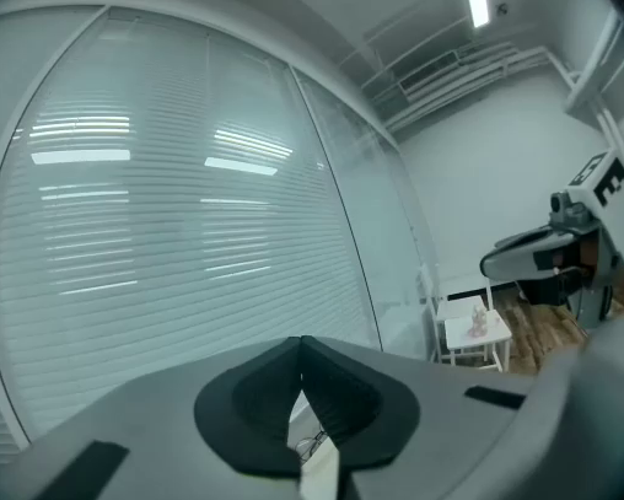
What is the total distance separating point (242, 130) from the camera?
1.716 ft

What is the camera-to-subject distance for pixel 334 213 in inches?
30.25

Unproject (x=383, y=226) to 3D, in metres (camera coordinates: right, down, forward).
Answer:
(0.446, -0.145, 1.109)

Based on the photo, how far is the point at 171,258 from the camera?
32.1cm

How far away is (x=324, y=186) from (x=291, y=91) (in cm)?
59.5

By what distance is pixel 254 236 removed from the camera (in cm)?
47.9

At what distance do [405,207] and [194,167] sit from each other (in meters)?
1.772

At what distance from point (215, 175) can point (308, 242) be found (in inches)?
13.88

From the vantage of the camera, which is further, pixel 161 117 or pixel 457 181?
pixel 457 181

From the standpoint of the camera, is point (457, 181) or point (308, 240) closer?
point (308, 240)

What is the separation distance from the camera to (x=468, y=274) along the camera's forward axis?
1.100 m

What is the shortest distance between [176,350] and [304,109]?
1.099 m

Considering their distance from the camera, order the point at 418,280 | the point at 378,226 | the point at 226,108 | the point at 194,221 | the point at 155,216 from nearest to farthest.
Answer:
1. the point at 155,216
2. the point at 194,221
3. the point at 226,108
4. the point at 378,226
5. the point at 418,280

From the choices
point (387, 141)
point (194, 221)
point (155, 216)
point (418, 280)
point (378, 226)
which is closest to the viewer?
point (155, 216)

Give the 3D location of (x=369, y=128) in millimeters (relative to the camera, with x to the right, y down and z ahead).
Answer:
(588, -1228, 1646)

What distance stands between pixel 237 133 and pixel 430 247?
2.353 metres

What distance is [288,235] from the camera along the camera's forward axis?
0.562 m

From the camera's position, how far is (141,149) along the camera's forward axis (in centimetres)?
29.9

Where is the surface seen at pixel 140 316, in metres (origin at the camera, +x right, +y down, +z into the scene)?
(-0.317, 0.124, 0.254)

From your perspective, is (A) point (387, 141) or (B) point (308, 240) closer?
(B) point (308, 240)

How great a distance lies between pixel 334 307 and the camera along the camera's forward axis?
638 millimetres

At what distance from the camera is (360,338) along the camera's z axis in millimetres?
702

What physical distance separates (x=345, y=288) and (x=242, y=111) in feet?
2.501
